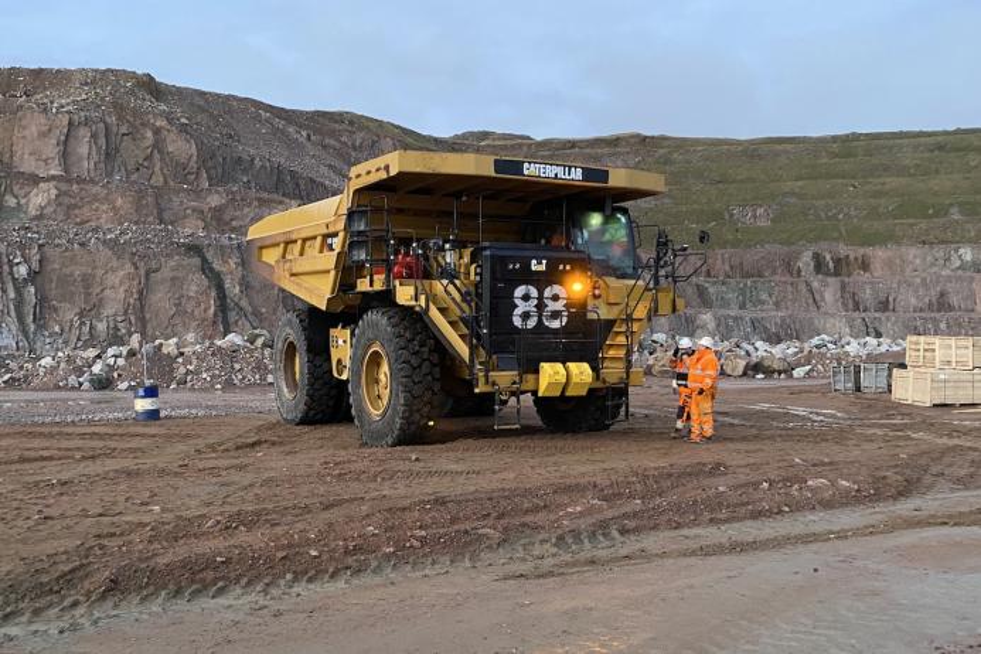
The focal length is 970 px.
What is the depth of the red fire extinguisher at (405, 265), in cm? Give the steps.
Endpoints: (392, 269), (423, 269)
Real span ≈ 30.4 cm
Span in pixels = 423 - 392 = 31 px
Distance = focal length * real span / span in pixels = 970 * 30.4 / 31 = 951.2 cm
